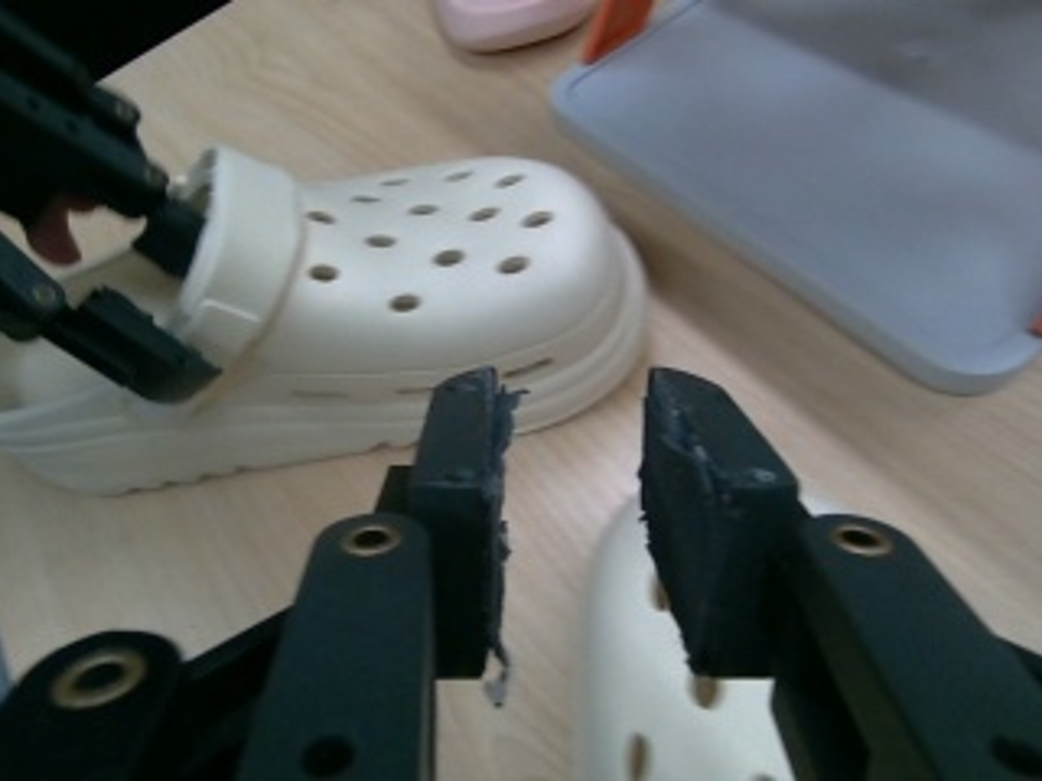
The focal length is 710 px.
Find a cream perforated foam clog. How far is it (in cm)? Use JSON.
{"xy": [376, 284], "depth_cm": 22.0}
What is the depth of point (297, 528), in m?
0.261
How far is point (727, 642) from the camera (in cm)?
8.1
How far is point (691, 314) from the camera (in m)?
0.276
